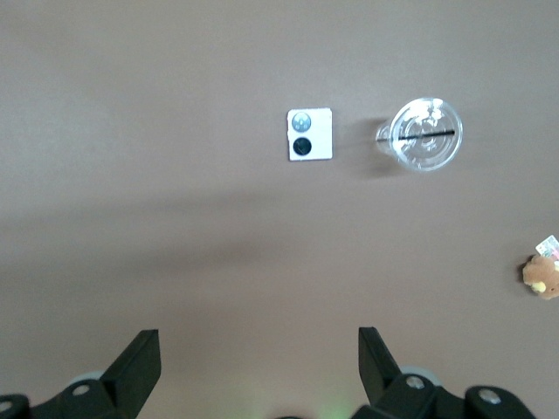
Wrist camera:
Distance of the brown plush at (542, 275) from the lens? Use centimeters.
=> About 60.8 centimeters.
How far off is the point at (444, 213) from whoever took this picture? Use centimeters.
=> Maybe 61.3 centimeters.
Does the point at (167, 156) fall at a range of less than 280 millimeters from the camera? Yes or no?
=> No
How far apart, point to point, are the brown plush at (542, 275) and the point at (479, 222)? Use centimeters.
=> Somewhere around 14.9 centimeters.
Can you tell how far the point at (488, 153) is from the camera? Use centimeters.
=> The camera is 59.0 centimeters from the point at (488, 153).
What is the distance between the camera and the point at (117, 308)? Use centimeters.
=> Estimated at 66.5 centimeters.
